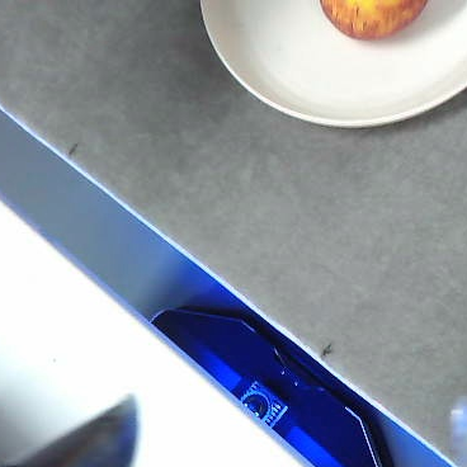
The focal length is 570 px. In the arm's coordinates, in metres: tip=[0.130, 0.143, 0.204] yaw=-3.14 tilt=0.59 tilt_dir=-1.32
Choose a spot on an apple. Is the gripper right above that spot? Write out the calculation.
Apple: pixel (368, 19)
Where the gripper would land: (353, 418)
Offset right in the image ≈ 0.012 m
Offset up in the image ≈ 0.216 m
Image right, in the arm's axes = (cos(yaw), sin(yaw)) = (cos(-3.14), sin(-3.14)) = (-1.000, -0.002)
Image up, in the arm's axes = (-sin(yaw), cos(yaw)) = (0.002, -1.000)
Move = offset right · image right + offset up · image up = 0.012 · (-1.000, -0.002) + 0.216 · (0.002, -1.000) = (-0.012, -0.216) m
Target = tip + move = (0.130, 0.143) + (-0.012, -0.216) = (0.118, -0.073) m
Length of the move = √((-0.012)² + (-0.216)²) = 0.216 m
Lined up (within 0.02 m)? 0.216 ≥ 0.02, so no
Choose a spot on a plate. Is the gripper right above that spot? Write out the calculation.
Plate: pixel (281, 47)
Where the gripper would land: (353, 418)
Offset right in the image ≈ -0.044 m
Offset up in the image ≈ 0.231 m
Image right, in the arm's axes = (cos(yaw), sin(yaw)) = (cos(-3.14), sin(-3.14)) = (-1.000, -0.002)
Image up, in the arm's axes = (-sin(yaw), cos(yaw)) = (0.002, -1.000)
Move = offset right · image right + offset up · image up = -0.044 · (-1.000, -0.002) + 0.231 · (0.002, -1.000) = (0.044, -0.231) m
Target = tip + move = (0.130, 0.143) + (0.044, -0.231) = (0.174, -0.088) m
Length of the move = √(0.044² + (-0.231)²) = 0.235 m
Lined up (within 0.02 m)? 0.235 ≥ 0.02, so no
